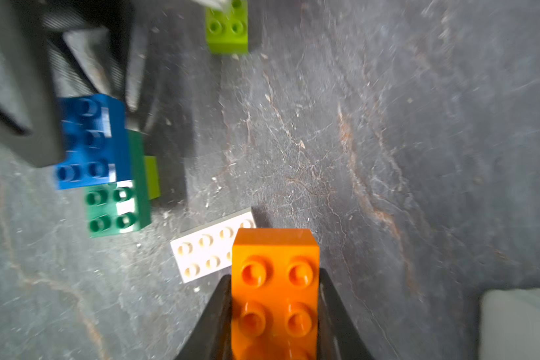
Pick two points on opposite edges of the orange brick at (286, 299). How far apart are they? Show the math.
Real size ~ 3.0 cm
Edges: (232, 299), (317, 299)
Size in pixels = 317 - 232 = 85 px
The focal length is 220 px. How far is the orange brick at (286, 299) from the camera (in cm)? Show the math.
Distance = focal length * real size / size in pixels = 220 * 3.0 / 85 = 7.8 cm
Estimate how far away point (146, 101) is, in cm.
18.2
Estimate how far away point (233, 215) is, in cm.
17.8
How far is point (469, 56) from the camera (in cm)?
20.4
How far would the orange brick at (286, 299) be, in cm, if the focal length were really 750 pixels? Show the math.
Distance = focal length * real size / size in pixels = 750 * 3.0 / 85 = 26.5 cm
